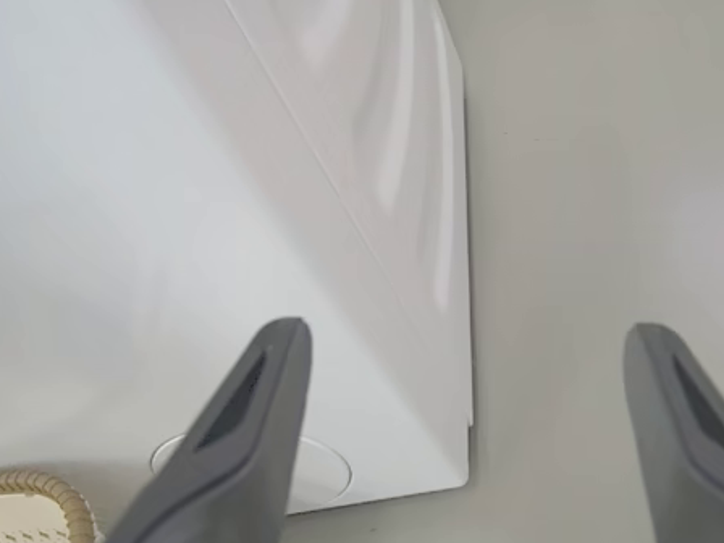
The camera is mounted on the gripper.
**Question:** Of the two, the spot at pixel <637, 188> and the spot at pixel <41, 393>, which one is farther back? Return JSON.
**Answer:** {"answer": "spot at pixel <637, 188>"}

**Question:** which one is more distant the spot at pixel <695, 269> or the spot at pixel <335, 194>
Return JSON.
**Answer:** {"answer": "spot at pixel <695, 269>"}

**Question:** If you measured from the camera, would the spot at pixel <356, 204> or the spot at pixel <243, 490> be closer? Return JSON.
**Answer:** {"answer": "spot at pixel <243, 490>"}

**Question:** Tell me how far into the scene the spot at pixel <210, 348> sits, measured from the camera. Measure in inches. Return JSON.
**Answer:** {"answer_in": 14.2}

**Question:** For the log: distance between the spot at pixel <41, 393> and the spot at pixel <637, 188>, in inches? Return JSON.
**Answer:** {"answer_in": 15.8}

